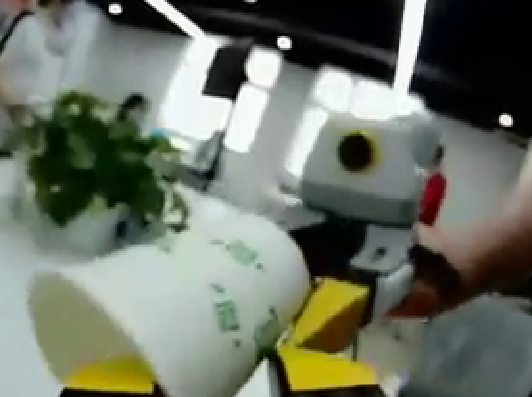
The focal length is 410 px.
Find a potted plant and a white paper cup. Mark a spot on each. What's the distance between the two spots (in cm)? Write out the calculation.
Potted plant: at (98, 173), depth ~ 72.9 cm
White paper cup: at (196, 302), depth ~ 10.7 cm
Offset across the image ~ 20.3 cm
Depth offset = 72.9 - 10.7 = 62.2 cm
Total distance = sqrt(offset across the image**2 + depth offset**2) = sqrt(20.3**2 + 62.2**2) = 65.4 cm
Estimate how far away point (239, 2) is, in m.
4.97
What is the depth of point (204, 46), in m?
5.87
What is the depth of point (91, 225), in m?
0.79
